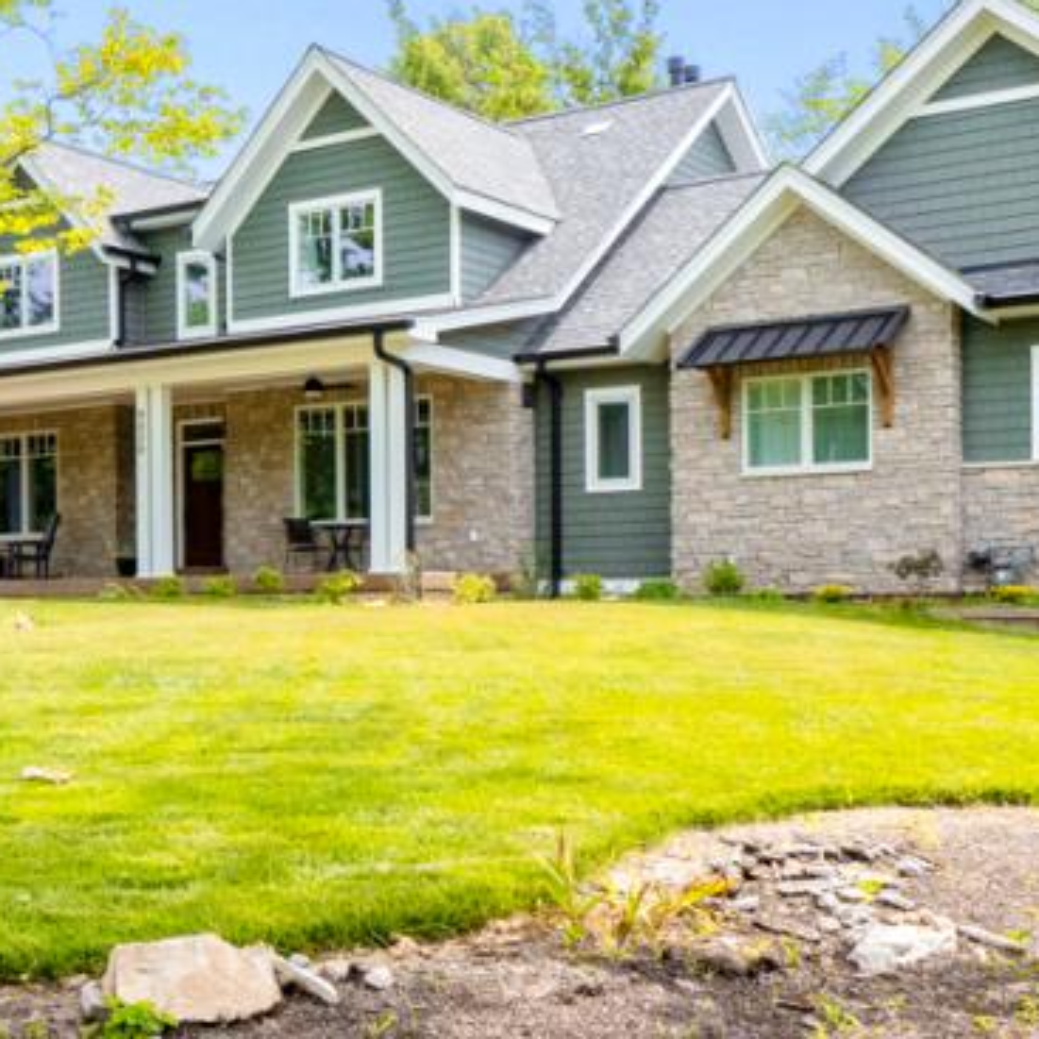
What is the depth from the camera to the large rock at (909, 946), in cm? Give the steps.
Opposite edges: (847, 951), (958, 943)
Actual span parallel to the image plane ≈ 32.2 cm
Apparent span = √((958 − 847)² + (951 − 943)²) = 111 px
Focal length ≈ 1620 px
Depth = focal length × actual span ÷ apparent span = 1620 × 32.2 ÷ 111 = 469.9 cm
